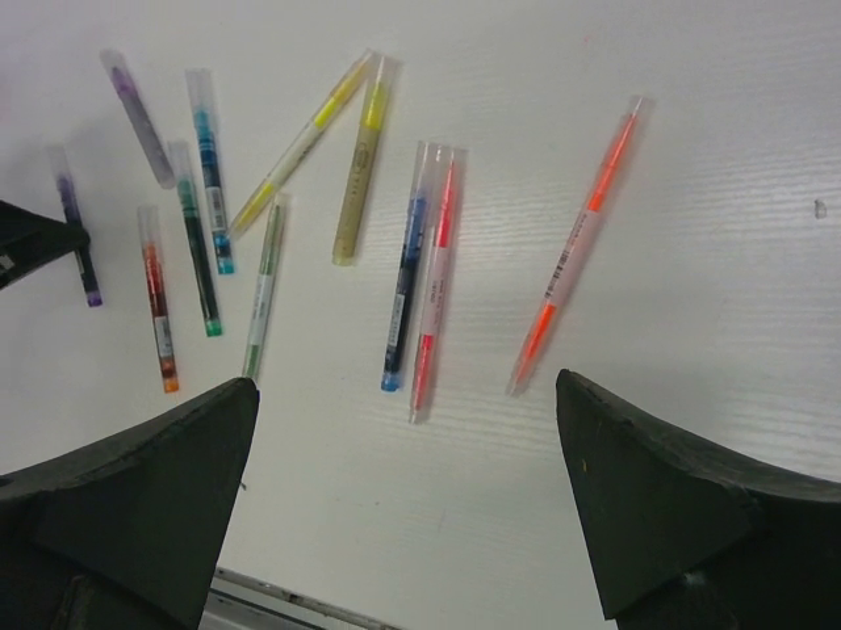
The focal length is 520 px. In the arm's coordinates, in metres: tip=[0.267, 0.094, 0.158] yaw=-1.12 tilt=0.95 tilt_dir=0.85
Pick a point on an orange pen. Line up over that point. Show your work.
Orange pen: pixel (578, 251)
Spot straight below the gripper: (535, 348)
Offset right in the image ≈ 0.023 m
Offset up in the image ≈ 0.047 m
Image right, in the arm's axes = (cos(yaw), sin(yaw)) = (cos(-1.12), sin(-1.12)) = (0.436, -0.900)
Image up, in the arm's axes = (-sin(yaw), cos(yaw)) = (0.900, 0.436)
Move = offset right * image right + offset up * image up = 0.023 * (0.436, -0.900) + 0.047 * (0.900, 0.436) = (0.052, 0.000) m
New position = tip + move = (0.267, 0.094) + (0.052, 0.000) = (0.319, 0.094) m
Distance to move = sqrt(0.052^2 + 0.000^2) = 0.052 m
Lined up already (within 0.02 m)? 0.052 >= 0.02, so no
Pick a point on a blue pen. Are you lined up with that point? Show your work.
Blue pen: pixel (405, 269)
Spot straight below the gripper: (535, 348)
Offset right in the image ≈ -0.070 m
Offset up in the image ≈ 0.043 m
Image right, in the arm's axes = (cos(yaw), sin(yaw)) = (cos(-1.12), sin(-1.12)) = (0.436, -0.900)
Image up, in the arm's axes = (-sin(yaw), cos(yaw)) = (0.900, 0.436)
Move = offset right * image right + offset up * image up = -0.070 * (0.436, -0.900) + 0.043 * (0.900, 0.436) = (0.008, 0.082) m
New position = tip + move = (0.267, 0.094) + (0.008, 0.082) = (0.275, 0.176) m
Distance to move = sqrt(0.008^2 + 0.082^2) = 0.082 m
Lined up (within 0.02 m)? 0.082 >= 0.02, so no
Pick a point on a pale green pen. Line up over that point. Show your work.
Pale green pen: pixel (264, 281)
Spot straight below the gripper: (535, 348)
Offset right in the image ≈ -0.175 m
Offset up in the image ≈ 0.040 m
Image right, in the arm's axes = (cos(yaw), sin(yaw)) = (cos(-1.12), sin(-1.12)) = (0.436, -0.900)
Image up, in the arm's axes = (-sin(yaw), cos(yaw)) = (0.900, 0.436)
Move = offset right * image right + offset up * image up = -0.175 * (0.436, -0.900) + 0.040 * (0.900, 0.436) = (-0.040, 0.175) m
New position = tip + move = (0.267, 0.094) + (-0.040, 0.175) = (0.227, 0.269) m
Distance to move = sqrt((-0.040)^2 + 0.175^2) = 0.180 m
Lined up already (within 0.02 m)? 0.180 >= 0.02, so no
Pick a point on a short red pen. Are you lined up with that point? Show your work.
Short red pen: pixel (159, 295)
Spot straight below the gripper: (535, 348)
Offset right in the image ≈ -0.283 m
Offset up in the image ≈ 0.033 m
Image right, in the arm's axes = (cos(yaw), sin(yaw)) = (cos(-1.12), sin(-1.12)) = (0.436, -0.900)
Image up, in the arm's axes = (-sin(yaw), cos(yaw)) = (0.900, 0.436)
Move = offset right * image right + offset up * image up = -0.283 * (0.436, -0.900) + 0.033 * (0.900, 0.436) = (-0.094, 0.269) m
New position = tip + move = (0.267, 0.094) + (-0.094, 0.269) = (0.173, 0.363) m
Distance to move = sqrt((-0.094)^2 + 0.269^2) = 0.285 m
Lined up (within 0.02 m)? 0.285 >= 0.02, so no
